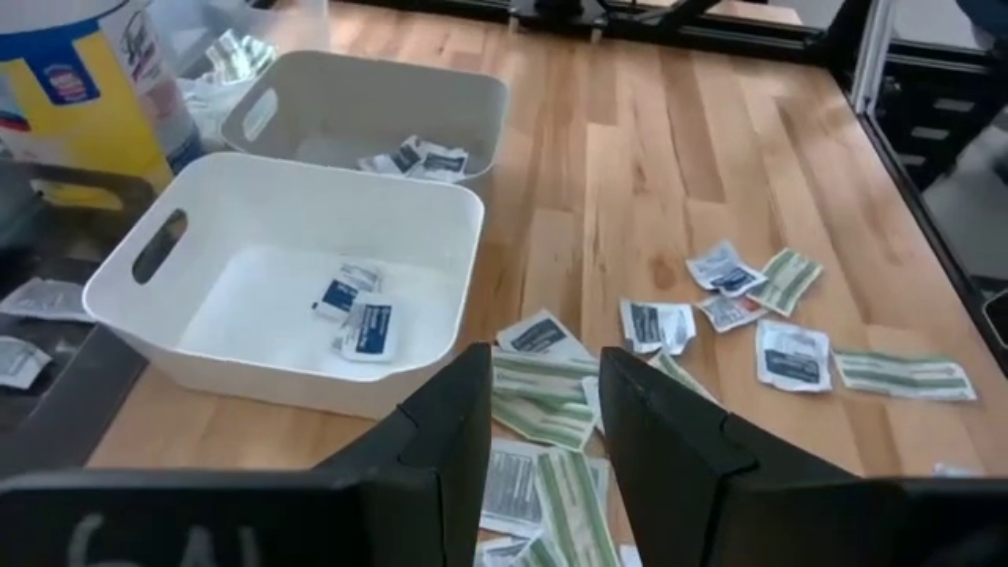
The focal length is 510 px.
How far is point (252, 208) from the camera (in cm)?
35.7
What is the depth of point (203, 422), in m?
0.30
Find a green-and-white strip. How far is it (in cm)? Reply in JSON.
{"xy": [575, 518], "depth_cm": 27.8}
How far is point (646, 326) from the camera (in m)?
0.37
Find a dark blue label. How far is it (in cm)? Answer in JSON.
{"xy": [375, 322], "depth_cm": 34.3}
